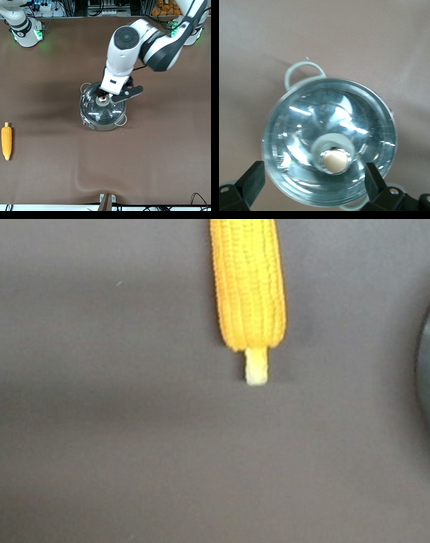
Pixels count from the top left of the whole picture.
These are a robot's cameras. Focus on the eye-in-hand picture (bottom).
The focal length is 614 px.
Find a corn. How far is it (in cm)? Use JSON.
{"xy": [245, 250], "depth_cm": 43.6}
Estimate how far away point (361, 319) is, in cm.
48.5
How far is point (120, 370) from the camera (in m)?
0.495
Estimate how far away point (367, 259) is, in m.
0.477
